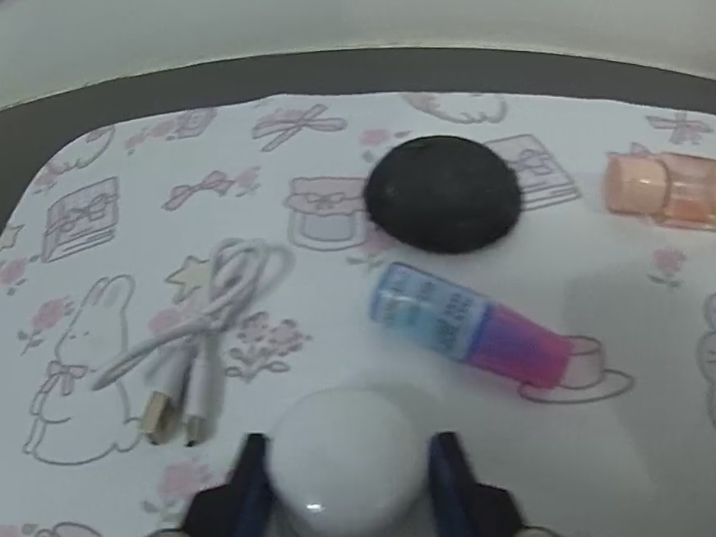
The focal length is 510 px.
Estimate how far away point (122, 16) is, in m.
0.223
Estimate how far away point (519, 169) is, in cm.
18.3
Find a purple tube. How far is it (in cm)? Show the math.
Pixel: (451, 319)
Edges: (377, 286), (564, 371)
Size in pixels = √((564 − 377)² + (371 − 286)²) = 205 px
Real size ≈ 5.6 cm
Distance from the camera = focal length × real size ÷ size in pixels = 510 × 5.6 ÷ 205 = 13.9 cm
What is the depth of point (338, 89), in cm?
22.2
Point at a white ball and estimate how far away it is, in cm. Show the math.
Pixel: (346, 456)
Edges: (299, 400), (392, 523)
Size in pixels = √((392 − 299)² + (523 − 400)²) = 154 px
Real size ≈ 3.5 cm
Distance from the camera = focal length × real size ÷ size in pixels = 510 × 3.5 ÷ 154 = 11.6 cm
